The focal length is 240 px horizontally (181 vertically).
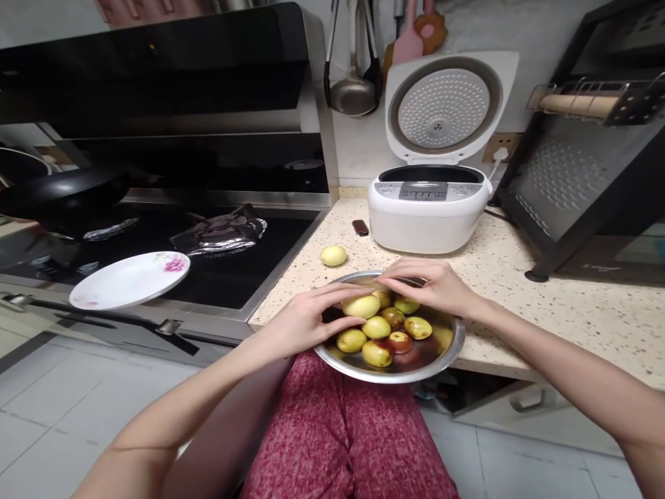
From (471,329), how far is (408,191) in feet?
0.981

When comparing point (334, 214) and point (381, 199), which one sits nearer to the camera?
point (381, 199)

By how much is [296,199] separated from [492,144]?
628 millimetres

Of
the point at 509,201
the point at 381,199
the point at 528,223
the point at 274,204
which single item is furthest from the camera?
the point at 274,204

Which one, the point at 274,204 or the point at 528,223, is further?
the point at 274,204

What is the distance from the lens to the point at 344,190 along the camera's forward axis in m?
0.781

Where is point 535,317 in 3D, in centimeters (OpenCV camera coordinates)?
(30.4, 13.6, 34.3)

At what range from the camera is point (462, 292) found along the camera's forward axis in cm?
27.8

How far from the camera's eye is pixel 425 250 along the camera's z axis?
0.486 meters

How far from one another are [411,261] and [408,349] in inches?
6.03

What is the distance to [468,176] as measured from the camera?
0.491 m

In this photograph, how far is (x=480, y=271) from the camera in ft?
1.435

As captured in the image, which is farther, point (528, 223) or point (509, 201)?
point (509, 201)

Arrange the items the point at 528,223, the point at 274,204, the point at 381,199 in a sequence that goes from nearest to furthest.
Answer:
1. the point at 381,199
2. the point at 528,223
3. the point at 274,204

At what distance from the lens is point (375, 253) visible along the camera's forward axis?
0.517m

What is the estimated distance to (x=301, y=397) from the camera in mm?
447

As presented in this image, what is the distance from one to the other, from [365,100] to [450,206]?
0.406 metres

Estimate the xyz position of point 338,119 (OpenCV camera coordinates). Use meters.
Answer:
(0.015, -0.445, 0.612)

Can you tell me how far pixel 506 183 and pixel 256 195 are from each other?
0.830 metres

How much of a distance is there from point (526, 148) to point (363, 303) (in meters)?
0.622

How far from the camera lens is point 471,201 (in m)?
0.371

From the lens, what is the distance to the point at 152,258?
0.542 metres

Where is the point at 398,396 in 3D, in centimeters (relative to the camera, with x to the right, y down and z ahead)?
(12.4, 36.7, 44.4)
